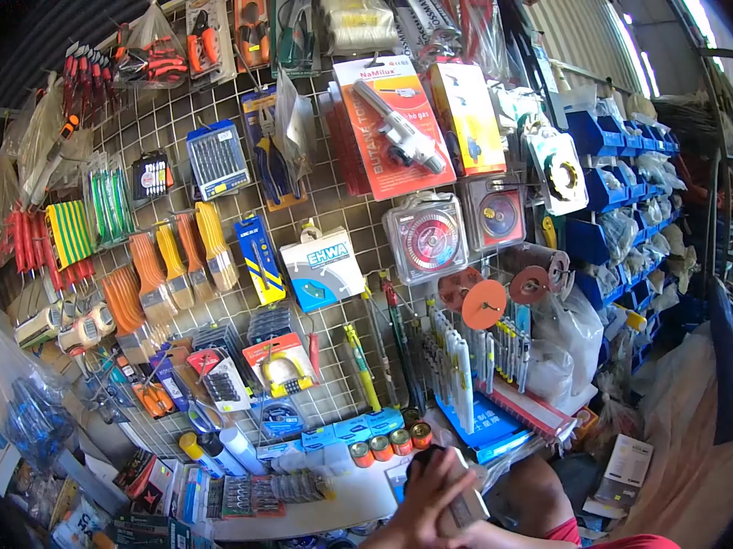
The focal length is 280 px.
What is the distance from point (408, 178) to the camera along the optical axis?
0.373 metres

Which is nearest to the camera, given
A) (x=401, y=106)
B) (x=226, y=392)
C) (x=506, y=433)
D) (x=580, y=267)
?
(x=401, y=106)

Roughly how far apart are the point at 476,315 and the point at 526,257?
0.676 feet

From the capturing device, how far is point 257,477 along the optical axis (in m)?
0.593

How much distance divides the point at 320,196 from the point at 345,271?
17.2 cm

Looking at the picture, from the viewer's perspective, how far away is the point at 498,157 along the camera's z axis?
0.390 m

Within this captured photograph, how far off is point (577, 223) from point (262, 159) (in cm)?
79.7

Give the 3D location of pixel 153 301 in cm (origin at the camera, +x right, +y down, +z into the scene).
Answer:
(-41.0, 4.9, 42.8)

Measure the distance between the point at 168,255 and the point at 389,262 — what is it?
1.550 ft

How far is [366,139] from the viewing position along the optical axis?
36.0 centimetres

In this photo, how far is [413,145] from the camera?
0.338m

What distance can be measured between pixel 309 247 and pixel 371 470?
1.923 ft

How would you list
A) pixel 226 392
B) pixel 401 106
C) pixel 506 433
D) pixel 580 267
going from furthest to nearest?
1. pixel 580 267
2. pixel 506 433
3. pixel 226 392
4. pixel 401 106

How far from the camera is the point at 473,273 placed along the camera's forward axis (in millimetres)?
597

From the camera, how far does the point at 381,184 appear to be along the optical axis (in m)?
0.377

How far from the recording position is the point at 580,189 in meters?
0.440

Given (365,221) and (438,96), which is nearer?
(438,96)

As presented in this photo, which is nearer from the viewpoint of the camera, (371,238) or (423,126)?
(423,126)

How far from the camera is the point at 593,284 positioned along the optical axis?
61.6cm

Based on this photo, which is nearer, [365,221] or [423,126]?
[423,126]

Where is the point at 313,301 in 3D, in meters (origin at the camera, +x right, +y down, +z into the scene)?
(-0.106, 0.053, 0.556)

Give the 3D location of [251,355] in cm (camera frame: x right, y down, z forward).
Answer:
(-21.2, 14.9, 47.6)

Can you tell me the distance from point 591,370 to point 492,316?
442 mm
